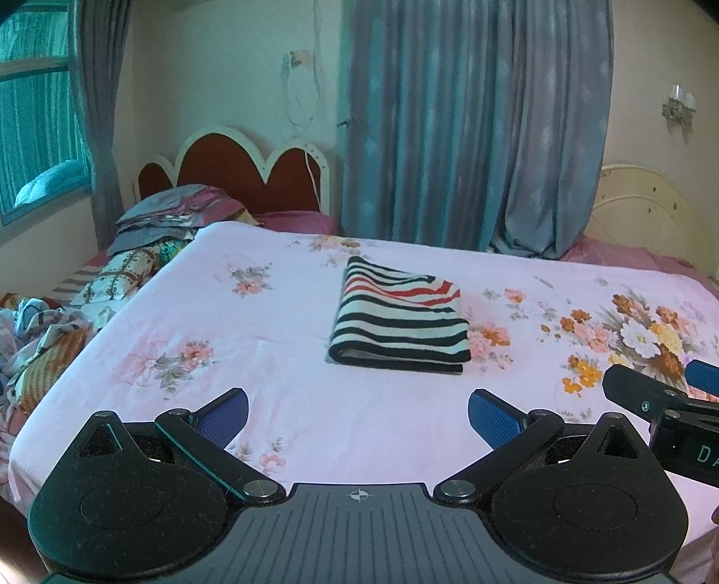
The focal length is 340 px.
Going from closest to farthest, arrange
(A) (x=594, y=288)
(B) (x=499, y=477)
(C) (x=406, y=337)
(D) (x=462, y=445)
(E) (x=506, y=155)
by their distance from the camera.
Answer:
(B) (x=499, y=477)
(D) (x=462, y=445)
(C) (x=406, y=337)
(A) (x=594, y=288)
(E) (x=506, y=155)

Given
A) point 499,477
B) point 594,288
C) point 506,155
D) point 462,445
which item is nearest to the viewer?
point 499,477

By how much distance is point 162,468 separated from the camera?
0.061m

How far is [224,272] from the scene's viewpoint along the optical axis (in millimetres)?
815

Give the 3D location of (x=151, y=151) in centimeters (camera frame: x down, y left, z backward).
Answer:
(-107.6, 141.0, -177.6)

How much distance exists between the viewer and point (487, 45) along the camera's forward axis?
127.0 centimetres

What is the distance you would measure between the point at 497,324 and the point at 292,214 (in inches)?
59.48

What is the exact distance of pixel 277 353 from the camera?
0.622m

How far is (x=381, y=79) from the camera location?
1.425 meters

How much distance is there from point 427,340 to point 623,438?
52.2cm

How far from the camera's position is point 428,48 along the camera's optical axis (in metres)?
1.332

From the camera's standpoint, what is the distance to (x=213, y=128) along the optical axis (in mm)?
1679

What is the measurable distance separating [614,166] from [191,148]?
2.614 meters

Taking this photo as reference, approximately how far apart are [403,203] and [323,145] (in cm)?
55.5

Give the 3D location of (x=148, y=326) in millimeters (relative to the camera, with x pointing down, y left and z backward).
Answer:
(35, 437, -602)

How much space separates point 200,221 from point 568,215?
1964mm

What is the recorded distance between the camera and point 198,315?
66.3cm

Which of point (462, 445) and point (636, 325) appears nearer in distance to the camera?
point (462, 445)

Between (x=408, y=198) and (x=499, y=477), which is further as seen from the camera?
(x=408, y=198)

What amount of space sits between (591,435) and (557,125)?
202.3cm

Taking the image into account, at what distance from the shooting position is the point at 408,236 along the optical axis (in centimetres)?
190.1

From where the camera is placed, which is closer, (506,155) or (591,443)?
(591,443)

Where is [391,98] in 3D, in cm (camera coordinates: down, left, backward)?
(-110.2, -17.0, -150.4)
